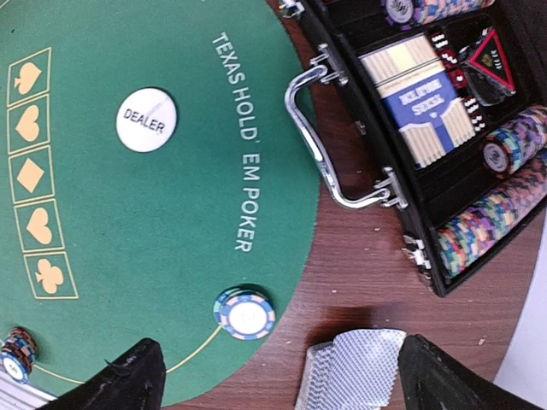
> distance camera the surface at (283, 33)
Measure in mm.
194 mm.
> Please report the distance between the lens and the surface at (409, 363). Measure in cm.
8.0 cm.
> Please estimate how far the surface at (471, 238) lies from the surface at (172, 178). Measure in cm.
22.5 cm.
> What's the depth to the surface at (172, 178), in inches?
7.8 in.
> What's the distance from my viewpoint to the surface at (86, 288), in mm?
201 mm.
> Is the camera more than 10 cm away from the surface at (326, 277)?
Yes.
